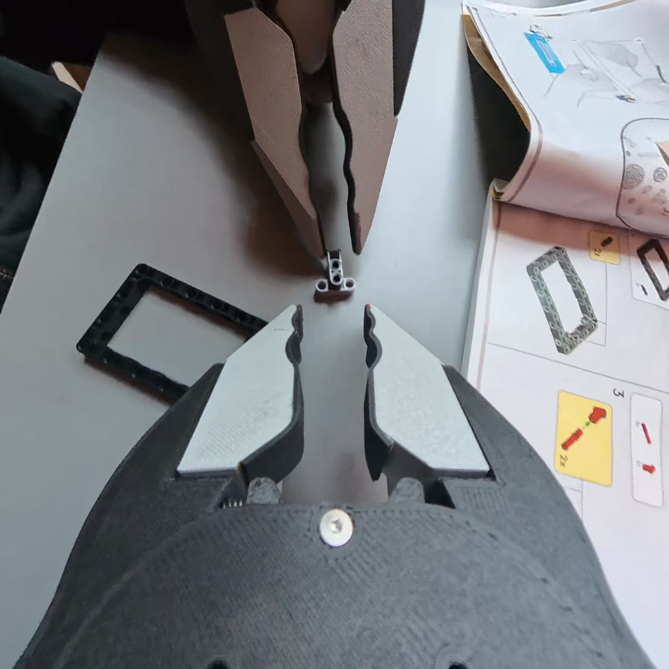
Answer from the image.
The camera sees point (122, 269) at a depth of 16.4 cm.
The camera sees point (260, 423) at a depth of 7.3 cm.
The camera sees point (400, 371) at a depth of 9.1 cm.
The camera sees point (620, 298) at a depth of 17.1 cm.
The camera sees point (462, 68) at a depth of 22.5 cm.
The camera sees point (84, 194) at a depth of 17.5 cm.
